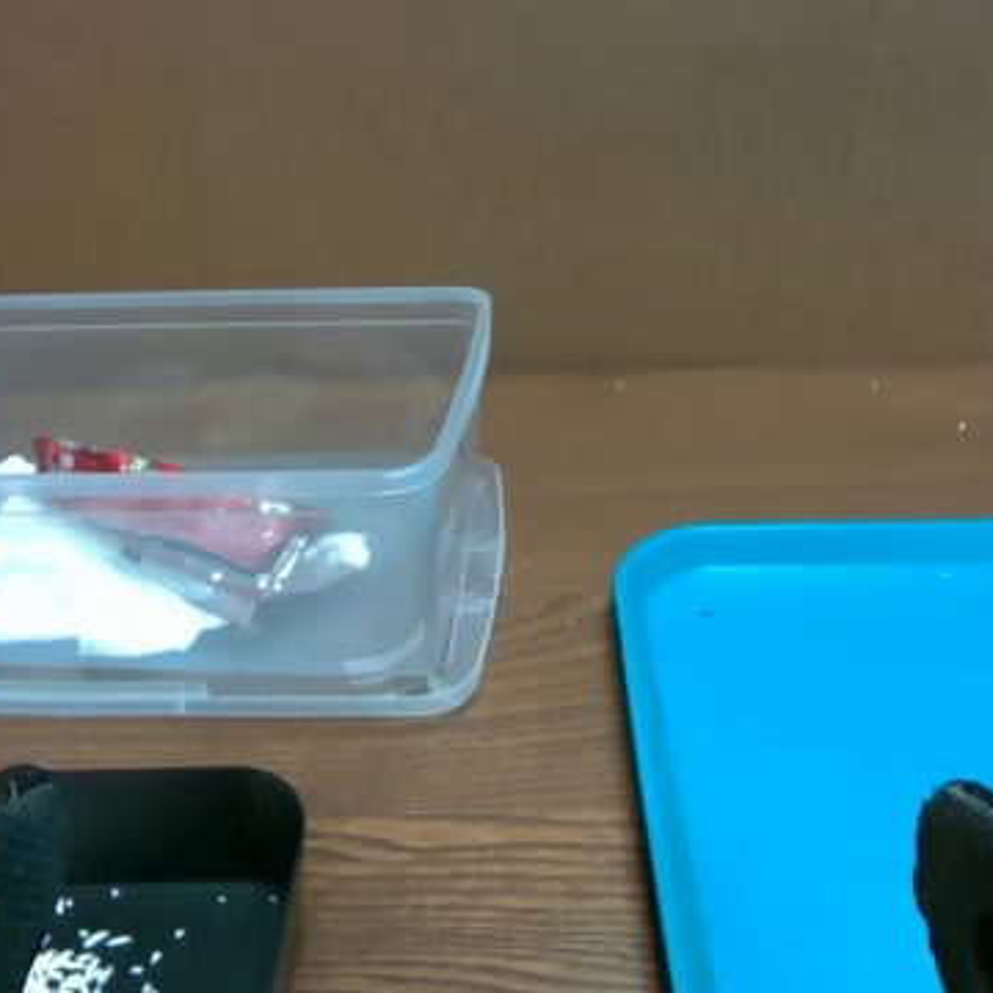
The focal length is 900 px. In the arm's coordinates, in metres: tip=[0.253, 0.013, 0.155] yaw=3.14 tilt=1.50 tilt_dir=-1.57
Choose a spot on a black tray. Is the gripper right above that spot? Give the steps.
Black tray: pixel (191, 831)
Going straight down, the gripper lands: below the picture
Gap right in the picture ~ -0.096 m
Gap up in the picture ~ 0.116 m
Picture right, in the arm's axes = (cos(yaw), sin(yaw)) = (cos(3.14), sin(3.14)) = (-1.000, 0.002)
Picture up, in the arm's axes = (-sin(yaw), cos(yaw)) = (-0.002, -1.000)
Move = gap right * picture right + gap up * picture up = -0.096 * (-1.000, 0.002) + 0.116 * (-0.002, -1.000) = (0.096, -0.116) m
Goal = tip + move = (0.253, 0.013) + (0.096, -0.116) = (0.349, -0.103) m
Distance to move = sqrt(0.096**2 + (-0.116)**2) = 0.151 m
Lined up (within 0.02 m)? 0.151 >= 0.02, so no
